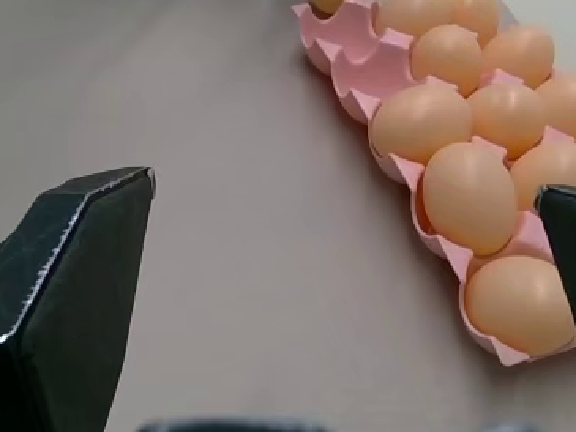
* **nearest to cam (the point at 70,306|the point at 458,131):** the point at 70,306
* **lens-to-point at 532,364 distance:** 26.2 cm
* **additional distance the point at 306,352 beyond the point at 51,317:** 18.3 cm
* **3D dist the point at 306,352 to the point at 51,317:** 19.1 cm
